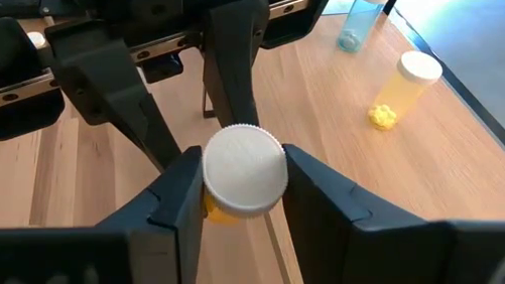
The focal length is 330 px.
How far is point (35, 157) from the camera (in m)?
0.384
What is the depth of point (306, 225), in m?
0.078
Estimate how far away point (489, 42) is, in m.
2.036
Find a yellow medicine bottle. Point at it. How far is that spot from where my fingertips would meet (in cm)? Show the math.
Where the fingertips would meet: pixel (245, 158), depth ≈ 10.9 cm
Yellow medicine bottle: pixel (418, 73), depth ≈ 21.5 cm
Ahead = object depth - fingertip depth = 21.5 - 10.9 = 10.6 cm
Right of the fingertips ≈ 12.5 cm
Down from the fingertips ≈ -3.8 cm
Total distance = sqrt(ahead^2 + right^2 + down^2) = sqrt(10.6^2 + 12.5^2 + (-3.8)^2) = 16.8 cm
